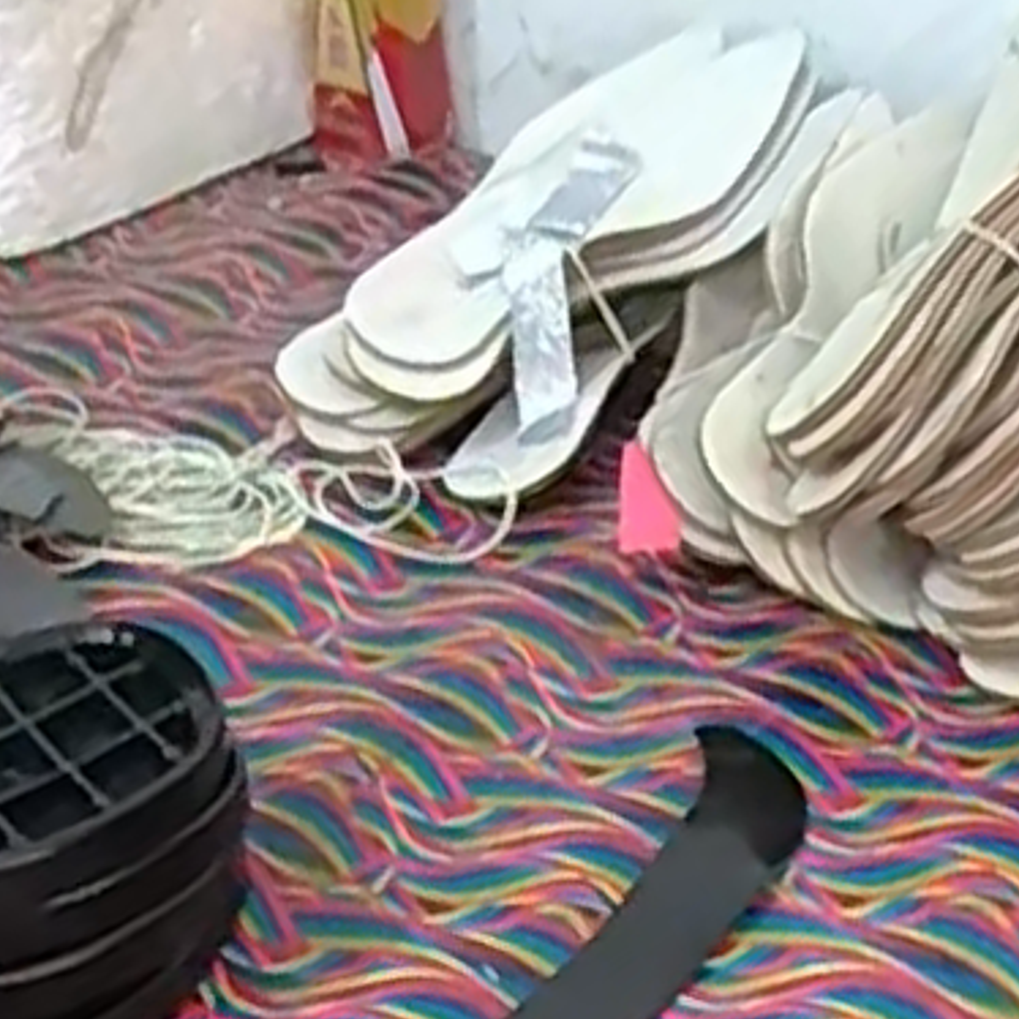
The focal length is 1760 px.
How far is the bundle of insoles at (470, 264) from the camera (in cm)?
76.9
